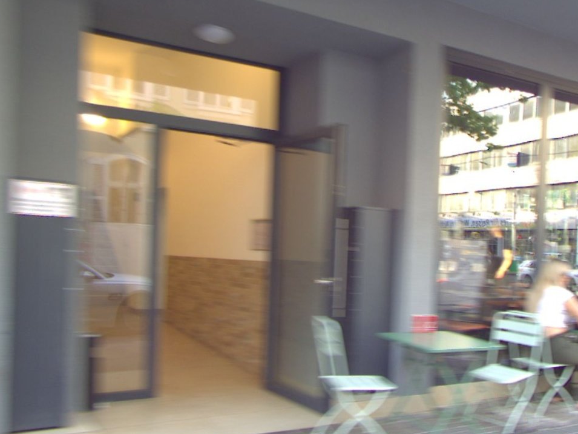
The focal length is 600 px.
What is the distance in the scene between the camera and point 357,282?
16.4ft

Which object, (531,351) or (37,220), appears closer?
(37,220)

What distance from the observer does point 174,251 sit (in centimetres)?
889

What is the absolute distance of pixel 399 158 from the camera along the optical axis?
5206 millimetres

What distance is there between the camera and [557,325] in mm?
5410

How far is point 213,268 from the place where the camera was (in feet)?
24.6

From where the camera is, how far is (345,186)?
5.47m

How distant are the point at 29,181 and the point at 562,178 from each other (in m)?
41.6

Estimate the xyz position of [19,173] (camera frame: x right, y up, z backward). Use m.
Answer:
(-1.83, 0.28, -4.19)

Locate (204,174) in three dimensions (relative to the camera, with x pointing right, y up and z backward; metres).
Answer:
(-1.10, 0.52, -7.96)

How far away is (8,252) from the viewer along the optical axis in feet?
12.3

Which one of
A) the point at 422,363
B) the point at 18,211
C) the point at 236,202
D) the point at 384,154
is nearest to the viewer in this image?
the point at 18,211

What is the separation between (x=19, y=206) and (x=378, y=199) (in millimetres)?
2992

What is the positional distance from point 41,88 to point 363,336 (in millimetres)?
3056

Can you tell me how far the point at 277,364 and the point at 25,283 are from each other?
2.85 metres

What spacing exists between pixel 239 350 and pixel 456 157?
6037mm

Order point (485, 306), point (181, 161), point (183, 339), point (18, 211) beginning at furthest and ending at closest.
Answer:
point (181, 161) > point (183, 339) > point (485, 306) > point (18, 211)

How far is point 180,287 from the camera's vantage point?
8655mm

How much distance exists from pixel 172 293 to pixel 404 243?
482 centimetres

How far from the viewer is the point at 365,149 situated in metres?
5.56

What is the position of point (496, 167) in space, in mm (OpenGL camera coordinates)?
(15772, 3593, -45004)

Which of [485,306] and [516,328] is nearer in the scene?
[516,328]

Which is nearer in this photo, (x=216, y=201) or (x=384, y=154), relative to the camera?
(x=384, y=154)
